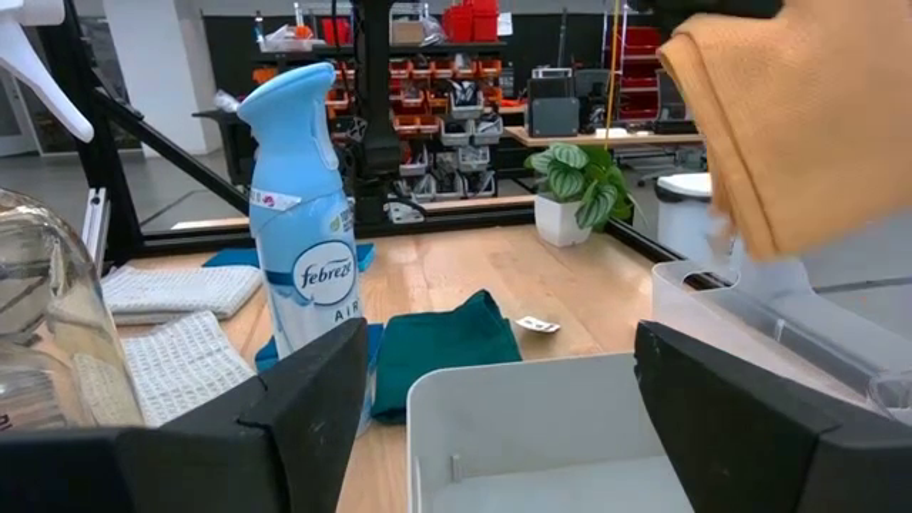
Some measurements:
Query: What is the depth gap between the gripper fingertips and the orange cloth near 781,127, along the approach direction only? Reply in plain English.
Result: For the fingertips to be even with the orange cloth near 781,127, the arm must advance 203mm.
